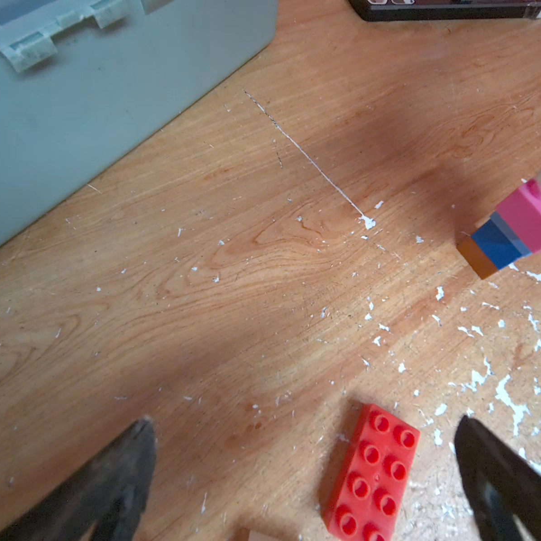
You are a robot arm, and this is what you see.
[INFO] sideways move to the flat red studded plastic brick: right by 0.040 meters
[INFO] the flat red studded plastic brick up/down from approach axis (gripper frame): down by 0.087 meters
[INFO] fingertip advance needed to reach the flat red studded plastic brick: 0.039 meters
